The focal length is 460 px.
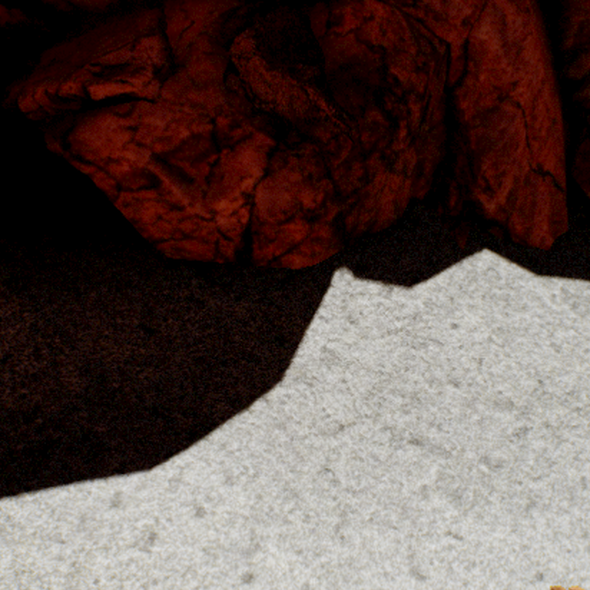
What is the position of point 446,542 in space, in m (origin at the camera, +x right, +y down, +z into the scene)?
(2.50, 4.09, 6.92)

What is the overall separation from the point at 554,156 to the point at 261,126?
768 cm

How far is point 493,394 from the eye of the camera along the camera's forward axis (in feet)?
28.4

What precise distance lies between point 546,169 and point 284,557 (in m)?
10.8

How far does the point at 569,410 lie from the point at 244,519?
23.3 feet

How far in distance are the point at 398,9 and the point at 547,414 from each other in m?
8.88

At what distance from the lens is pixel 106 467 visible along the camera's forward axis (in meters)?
7.04

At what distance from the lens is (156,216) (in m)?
8.83

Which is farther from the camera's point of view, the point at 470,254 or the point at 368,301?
the point at 470,254

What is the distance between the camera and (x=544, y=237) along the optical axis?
11143 mm

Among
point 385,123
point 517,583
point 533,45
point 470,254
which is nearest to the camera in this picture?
point 517,583

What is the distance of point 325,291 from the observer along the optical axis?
29.7 ft

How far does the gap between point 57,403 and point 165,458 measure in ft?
6.44

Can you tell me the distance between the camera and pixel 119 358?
316 inches

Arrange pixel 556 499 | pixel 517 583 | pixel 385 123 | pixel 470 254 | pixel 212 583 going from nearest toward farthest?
pixel 212 583 → pixel 517 583 → pixel 556 499 → pixel 385 123 → pixel 470 254

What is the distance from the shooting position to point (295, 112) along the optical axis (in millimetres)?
9265

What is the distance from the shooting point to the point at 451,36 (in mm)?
10051

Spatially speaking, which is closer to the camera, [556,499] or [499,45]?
[556,499]

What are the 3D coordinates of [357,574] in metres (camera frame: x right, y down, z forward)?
(0.94, 4.23, 6.36)

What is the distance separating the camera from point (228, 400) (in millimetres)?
7836

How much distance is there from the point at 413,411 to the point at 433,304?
2.39 m

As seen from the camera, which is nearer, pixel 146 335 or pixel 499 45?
pixel 146 335

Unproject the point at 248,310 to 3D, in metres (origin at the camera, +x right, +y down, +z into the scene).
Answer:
(-0.83, 0.33, 8.67)
